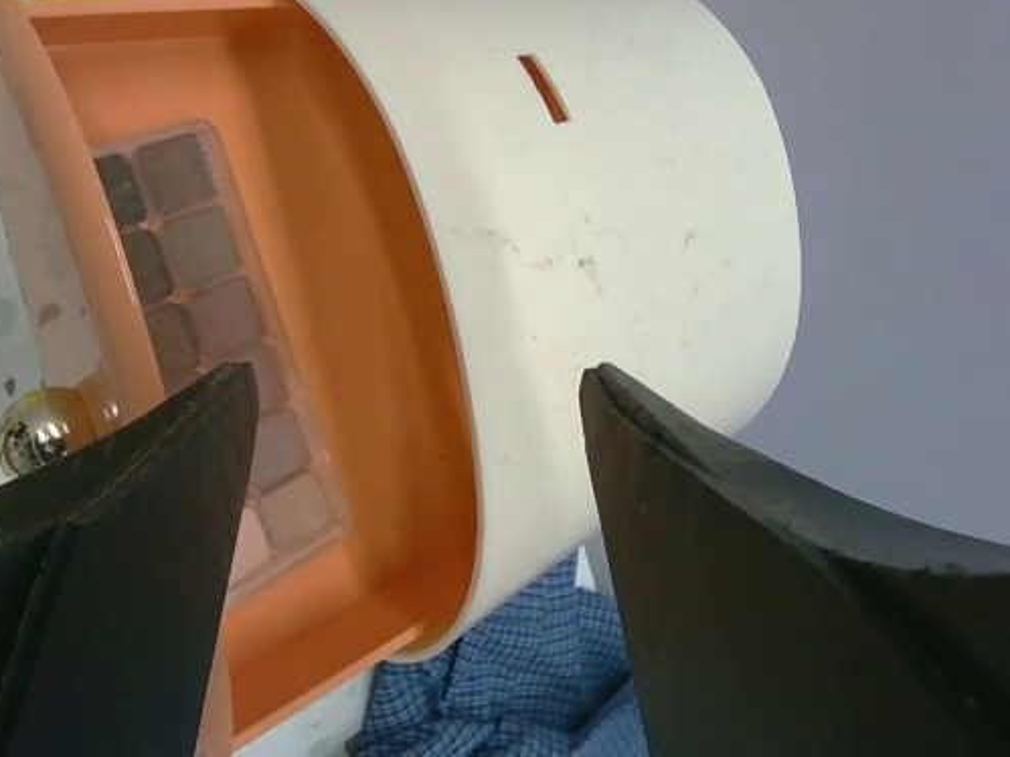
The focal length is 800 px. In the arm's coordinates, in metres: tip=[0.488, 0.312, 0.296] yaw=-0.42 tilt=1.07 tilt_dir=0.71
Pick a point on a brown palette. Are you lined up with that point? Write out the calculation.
Brown palette: at (195, 292)
Spot straight below the gripper: (218, 358)
Error right in the picture ~ -0.008 m
Error up in the picture ~ 0.018 m
Picture right, in the arm's axes = (cos(yaw), sin(yaw)) = (cos(-0.42), sin(-0.42)) = (0.913, -0.408)
Picture up, in the arm's axes = (-sin(yaw), cos(yaw)) = (0.408, 0.913)
Move = error right * picture right + error up * picture up = -0.008 * (0.913, -0.408) + 0.018 * (0.408, 0.913) = (0.000, 0.020) m
Goal = tip + move = (0.488, 0.312) + (0.000, 0.020) = (0.488, 0.332) m
Length of the move = sqrt(0.000**2 + 0.020**2) = 0.02000 m
Lined up (within 0.02 m)? 0.02000 >= 0.02, so no
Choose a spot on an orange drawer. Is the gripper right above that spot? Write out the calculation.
Orange drawer: at (347, 251)
Spot straight below the gripper: (218, 358)
Error right in the picture ~ 0.044 m
Error up in the picture ~ 0.033 m
Picture right, in the arm's axes = (cos(yaw), sin(yaw)) = (cos(-0.42), sin(-0.42)) = (0.913, -0.408)
Picture up, in the arm's axes = (-sin(yaw), cos(yaw)) = (0.408, 0.913)
Move = error right * picture right + error up * picture up = 0.044 * (0.913, -0.408) + 0.033 * (0.408, 0.913) = (0.054, 0.012) m
Goal = tip + move = (0.488, 0.312) + (0.054, 0.012) = (0.542, 0.324) m
Length of the move = sqrt(0.054**2 + 0.012**2) = 0.055 m
Lined up (within 0.02 m)? 0.055 >= 0.02, so no
